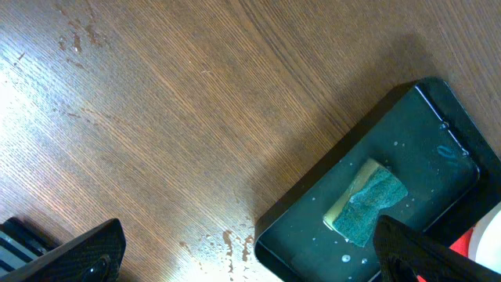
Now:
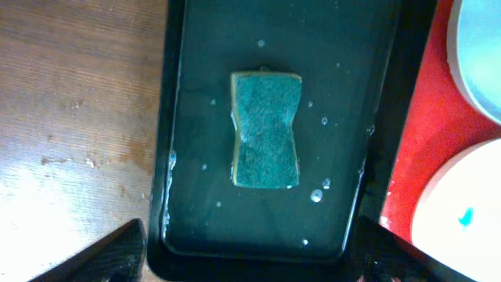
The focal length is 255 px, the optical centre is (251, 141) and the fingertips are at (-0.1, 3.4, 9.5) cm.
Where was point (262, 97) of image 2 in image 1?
[384, 187]
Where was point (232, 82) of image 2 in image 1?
[370, 164]
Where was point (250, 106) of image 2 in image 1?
[373, 187]
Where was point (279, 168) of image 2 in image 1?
[362, 232]
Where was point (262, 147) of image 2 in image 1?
[363, 214]
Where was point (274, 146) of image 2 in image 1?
[369, 217]
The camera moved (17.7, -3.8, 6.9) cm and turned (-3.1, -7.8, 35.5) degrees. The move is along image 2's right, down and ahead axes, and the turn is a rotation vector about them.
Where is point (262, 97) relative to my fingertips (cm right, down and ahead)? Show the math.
Match in image 1: (384, 187)
Lens distortion: small
With the camera's turn undone = (384, 187) rotated by (3.1, 7.8, -35.5) degrees = (428, 73)
Disparity in x = 428 - 262 = 166 px
Pixels from centre = 428 - 251 = 177 px
Depth = (focal length * move right - pixels from centre * move ahead) / disparity = (255 * 17.7 - 177 * 6.9) / 166 = (4513.5 - 1221.3) / 166 = 3292.2 / 166 = 19.8 cm
Right of the camera = (x - centre x) * depth / focal length = (262 - 251) * 19.8 / 255 = 0.9 cm
Down from the camera = (y - centre y) * depth / focal length = (97 - 141) * 19.8 / 255 = -3.4 cm
From the fingertips = (right, down, depth) - fingertips = (0.9, -3.4, 19.8) - (-0.1, 3.4, 9.5) = (1.0, -6.8, 10.3) cm
Would closing now pinch that exact spot? no
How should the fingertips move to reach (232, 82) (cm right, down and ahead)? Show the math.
Match in image 1: (370, 164)
Lens distortion: small
With the camera's turn undone = (370, 164) rotated by (3.1, 7.8, -35.5) degrees = (400, 62)
Disparity in x = 400 - 232 = 168 px
Pixels from centre = 400 - 251 = 149 px
Depth = (focal length * move right - pixels from centre * move ahead) / disparity = (255 * 17.7 - 149 * 6.9) / 168 = (4513.5 - 1028.1) / 168 = 3485.4 / 168 = 20.7 cm
Right of the camera = (x - centre x) * depth / focal length = (232 - 251) * 20.7 / 255 = -1.5 cm
Down from the camera = (y - centre y) * depth / focal length = (82 - 141) * 20.7 / 255 = -4.8 cm
From the fingertips = (right, down, depth) - fingertips = (-1.5, -4.8, 20.7) - (-0.1, 3.4, 9.5) = (-1.4, -8.2, 11.2) cm
Would closing now pinch that exact spot? no
